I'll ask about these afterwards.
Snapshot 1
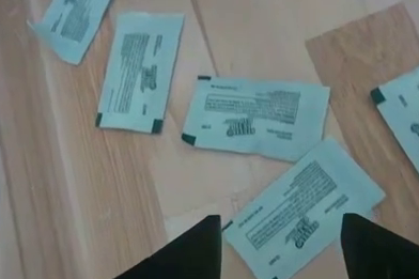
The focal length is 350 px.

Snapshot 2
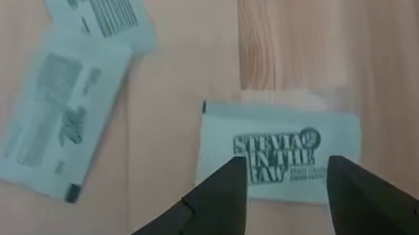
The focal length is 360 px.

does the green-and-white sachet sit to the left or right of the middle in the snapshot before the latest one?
left
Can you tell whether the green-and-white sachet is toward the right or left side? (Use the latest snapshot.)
left
